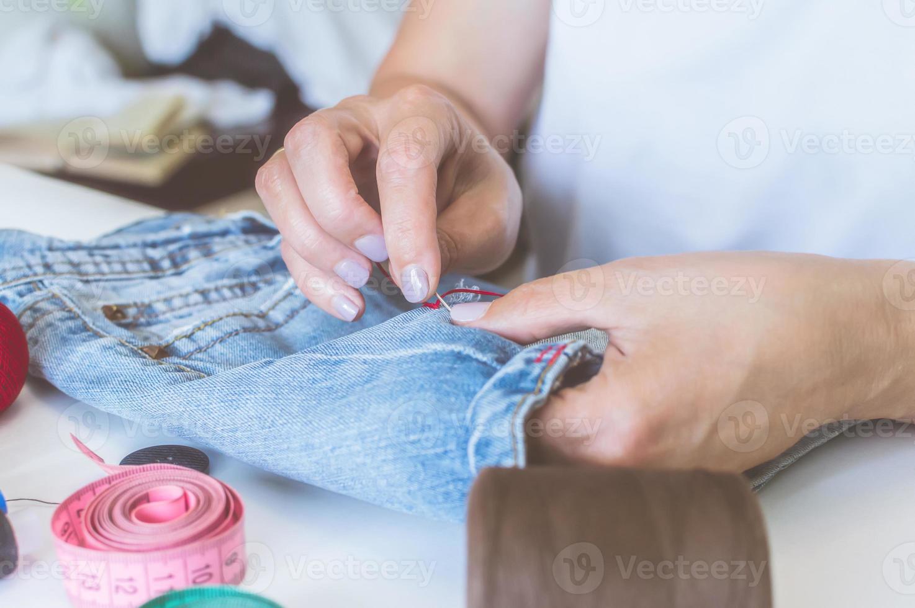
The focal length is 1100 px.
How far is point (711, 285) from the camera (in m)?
0.29
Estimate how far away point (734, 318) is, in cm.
27.7
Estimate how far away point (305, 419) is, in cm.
28.6
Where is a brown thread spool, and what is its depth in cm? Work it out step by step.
Pixel: (616, 538)
Edges: (467, 536), (766, 547)
Size in pixels = √((766 − 467)² + (547 − 536)²) = 299 px
Real size ≈ 6.3 cm
Depth = focal length × real size / size in pixels = 1100 × 6.3 / 299 = 23.2 cm
